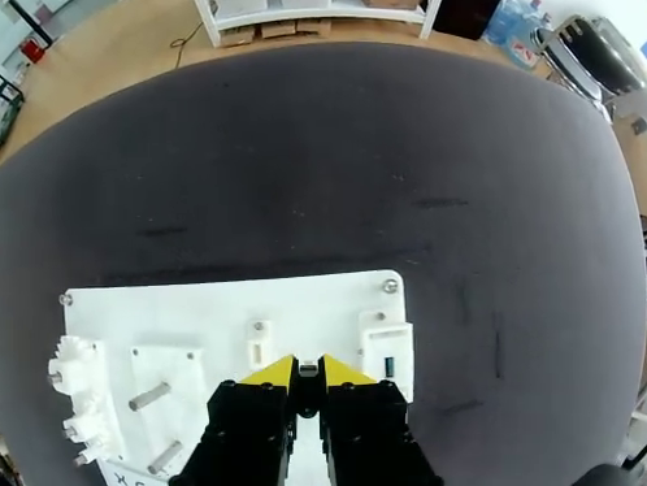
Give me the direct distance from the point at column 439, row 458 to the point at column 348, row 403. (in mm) 173 mm.
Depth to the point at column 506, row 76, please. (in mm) 222 mm.
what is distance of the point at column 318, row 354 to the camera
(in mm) 165 mm.
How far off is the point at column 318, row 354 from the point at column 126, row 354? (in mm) 152 mm.
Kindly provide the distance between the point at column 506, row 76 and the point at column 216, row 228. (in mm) 344 mm.
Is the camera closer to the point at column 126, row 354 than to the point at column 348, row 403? No.
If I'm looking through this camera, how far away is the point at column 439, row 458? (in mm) 156 mm.
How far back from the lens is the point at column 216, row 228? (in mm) 187 mm.
